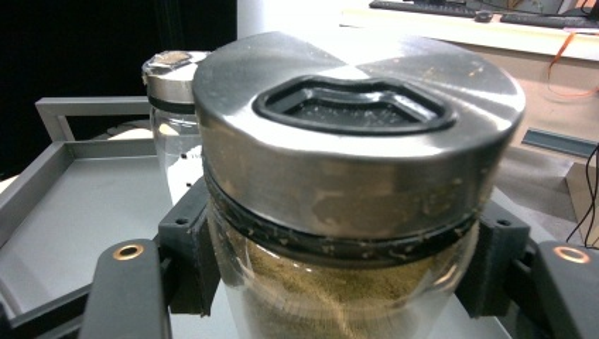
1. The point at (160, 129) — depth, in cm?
Roughly 17.9 centimeters
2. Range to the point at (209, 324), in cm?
Roughly 17.2 centimeters
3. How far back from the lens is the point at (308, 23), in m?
Roughly 1.411 meters
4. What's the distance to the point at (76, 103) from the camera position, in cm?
Roughly 26.2 centimeters
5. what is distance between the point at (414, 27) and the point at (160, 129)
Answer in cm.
Roughly 134.1 centimeters
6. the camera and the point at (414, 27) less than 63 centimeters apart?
Nope
